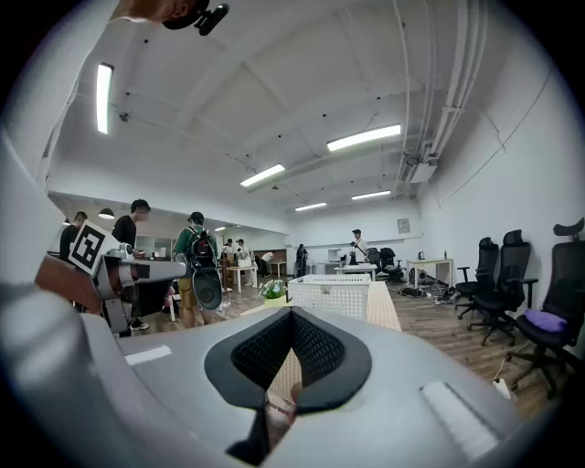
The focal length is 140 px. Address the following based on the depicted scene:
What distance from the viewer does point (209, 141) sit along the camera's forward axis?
247.6 centimetres

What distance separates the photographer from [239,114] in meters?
1.996

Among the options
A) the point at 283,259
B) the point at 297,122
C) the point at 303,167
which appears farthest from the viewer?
the point at 283,259

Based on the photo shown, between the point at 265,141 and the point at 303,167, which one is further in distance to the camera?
the point at 303,167

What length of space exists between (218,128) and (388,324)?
3677 millimetres

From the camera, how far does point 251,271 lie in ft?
15.460

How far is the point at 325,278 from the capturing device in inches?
29.82

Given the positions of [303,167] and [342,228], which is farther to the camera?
[342,228]

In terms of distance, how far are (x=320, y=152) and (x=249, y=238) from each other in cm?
508.2

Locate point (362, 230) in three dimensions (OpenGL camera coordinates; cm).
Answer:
(271.2, 22.6, -508.4)

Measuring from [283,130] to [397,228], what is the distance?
15.956ft

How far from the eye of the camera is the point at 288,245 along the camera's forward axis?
6.615 metres

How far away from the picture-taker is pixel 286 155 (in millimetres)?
3274

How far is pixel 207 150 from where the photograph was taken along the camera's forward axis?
268.4 centimetres

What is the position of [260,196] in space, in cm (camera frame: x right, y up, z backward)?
(-127.1, 159.9, -525.5)

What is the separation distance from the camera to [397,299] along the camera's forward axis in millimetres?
2459

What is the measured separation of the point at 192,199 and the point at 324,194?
4.287 meters

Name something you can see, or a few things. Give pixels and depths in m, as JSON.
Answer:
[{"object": "basket", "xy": [331, 299], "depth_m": 0.511}]
